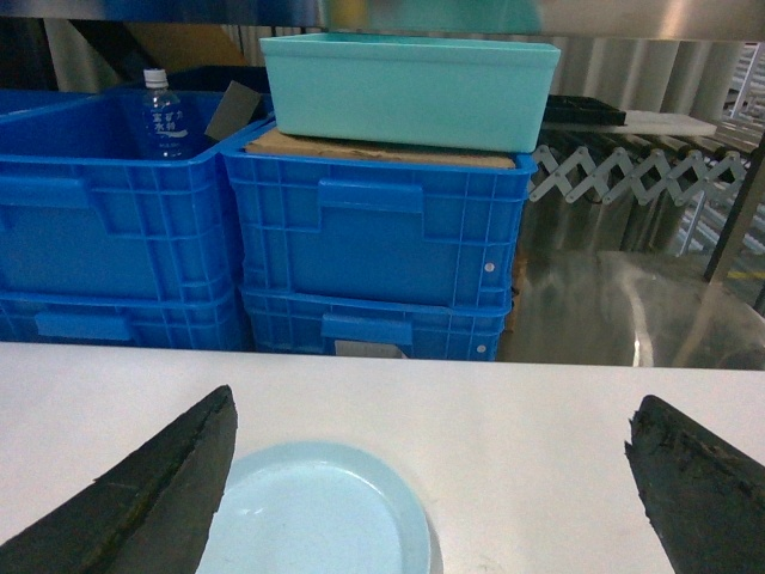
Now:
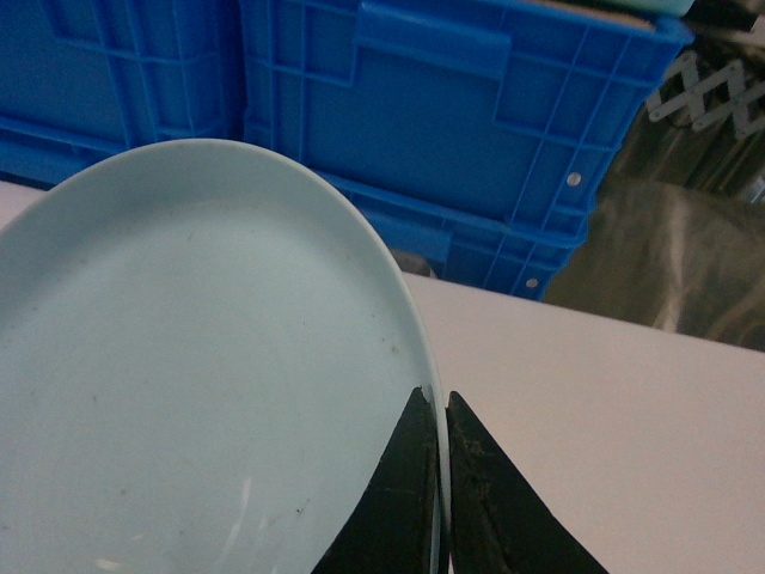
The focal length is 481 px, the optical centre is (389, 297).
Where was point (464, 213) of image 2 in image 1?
[417, 305]
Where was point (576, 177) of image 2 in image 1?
[490, 265]
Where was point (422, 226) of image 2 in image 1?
[388, 320]
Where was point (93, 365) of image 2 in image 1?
hidden
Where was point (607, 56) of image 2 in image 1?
[487, 187]
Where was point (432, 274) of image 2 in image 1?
[403, 356]
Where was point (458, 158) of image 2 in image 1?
[404, 267]
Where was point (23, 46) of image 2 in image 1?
[84, 244]
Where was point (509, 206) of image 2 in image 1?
[449, 294]
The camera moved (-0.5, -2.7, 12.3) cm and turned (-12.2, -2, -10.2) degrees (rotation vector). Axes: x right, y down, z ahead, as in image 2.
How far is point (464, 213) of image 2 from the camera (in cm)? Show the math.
Match in image 1: (417, 305)
Lens distortion: small
With the camera's turn undone = (417, 305) rotated by (12.2, 2, 10.2) degrees = (442, 208)
Shift in x = 442 - 464 = -22 px
Pixels from centre = 442 - 389 = 53 px
Depth = (focal length × move right - pixels from centre × move ahead) / shift = (481 × (-0.5) - 53 × 12.3) / (-22) = (-240.5 - 651.9) / (-22) = -892.4 / (-22) = 40.6 cm
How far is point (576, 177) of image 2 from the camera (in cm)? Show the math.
Match in image 1: (490, 265)
Lens distortion: small
With the camera's turn undone = (490, 265) rotated by (12.2, 2, 10.2) degrees = (525, 180)
Shift in x = 525 - 576 = -51 px
Pixels from centre = 525 - 389 = 136 px
Depth = (focal length × move right - pixels from centre × move ahead) / shift = (481 × (-0.5) - 136 × 12.3) / (-51) = (-240.5 - 1672.8) / (-51) = -1913.3 / (-51) = 37.5 cm
